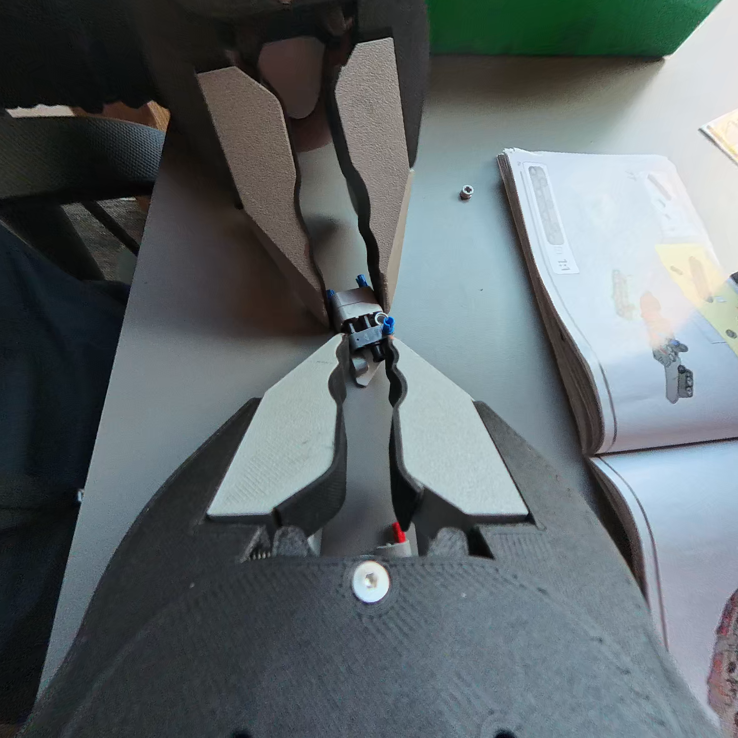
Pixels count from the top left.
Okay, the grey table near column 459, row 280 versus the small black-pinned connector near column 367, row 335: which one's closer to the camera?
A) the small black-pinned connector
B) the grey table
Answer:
A
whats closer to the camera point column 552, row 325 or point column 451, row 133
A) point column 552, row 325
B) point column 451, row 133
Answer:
A
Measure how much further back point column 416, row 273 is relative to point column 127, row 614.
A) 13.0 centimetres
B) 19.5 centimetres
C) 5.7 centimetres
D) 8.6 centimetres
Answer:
A
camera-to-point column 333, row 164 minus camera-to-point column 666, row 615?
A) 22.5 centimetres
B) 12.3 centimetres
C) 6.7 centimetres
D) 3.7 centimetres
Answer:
C
